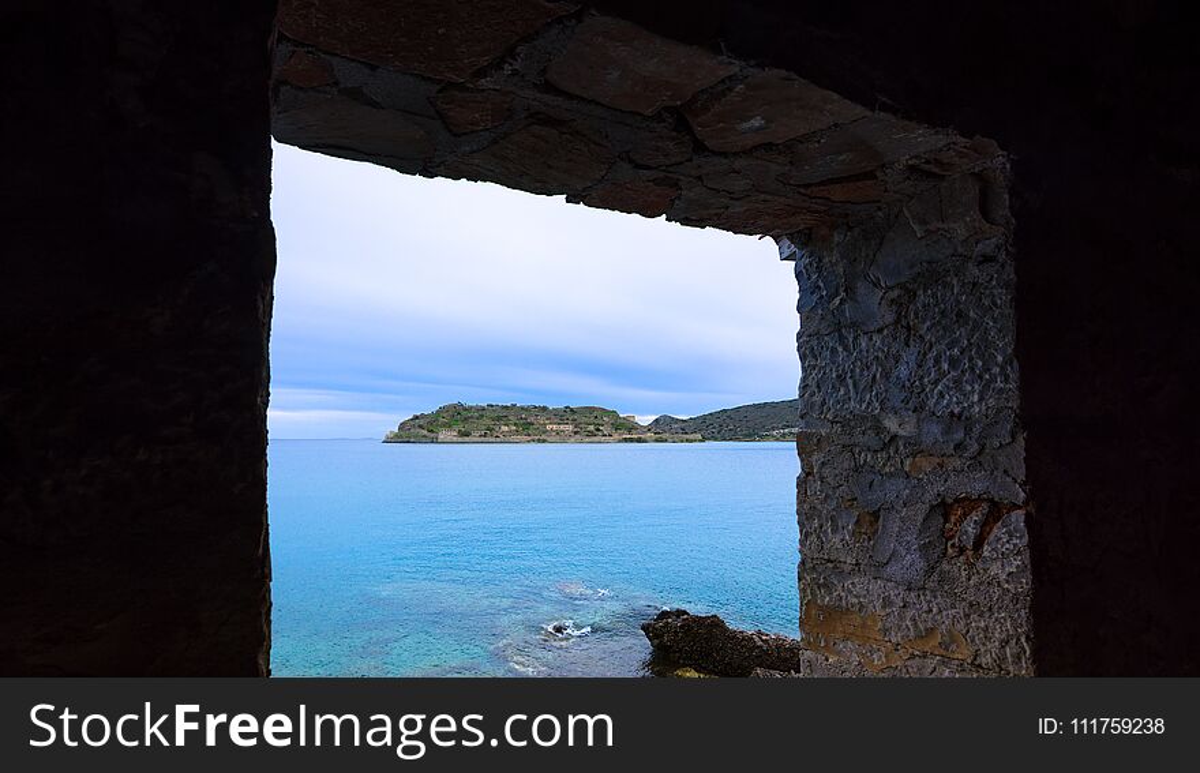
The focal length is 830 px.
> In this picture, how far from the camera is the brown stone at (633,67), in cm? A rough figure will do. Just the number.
128
